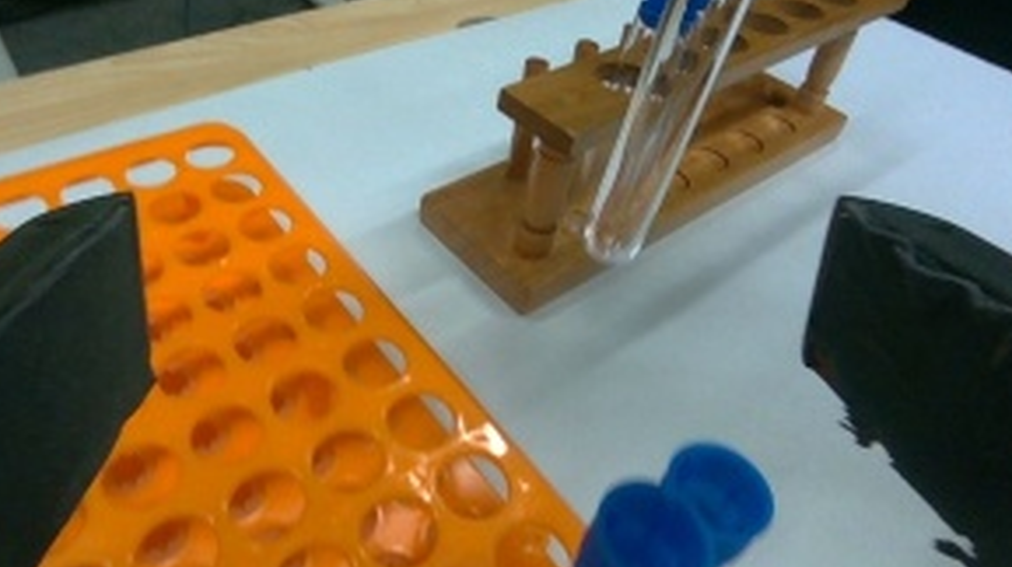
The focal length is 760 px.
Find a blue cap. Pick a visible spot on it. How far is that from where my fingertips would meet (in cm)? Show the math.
Where the fingertips would meet: pixel (471, 254), depth: about 11.4 cm
Blue cap: pixel (646, 544), depth: about 10.2 cm
Forward = object depth - fingertip depth = 10.2 - 11.4 = -1.2 cm
Right of the fingertips: about 2.3 cm
Down from the fingertips: about 3.8 cm
Total distance = sqrt(forward^2 + right^2 + down^2) = sqrt((-1.2)^2 + 2.3^2 + 3.8^2) = 4.6 cm
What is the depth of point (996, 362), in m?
0.064
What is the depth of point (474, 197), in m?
0.327
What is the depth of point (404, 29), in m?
0.516
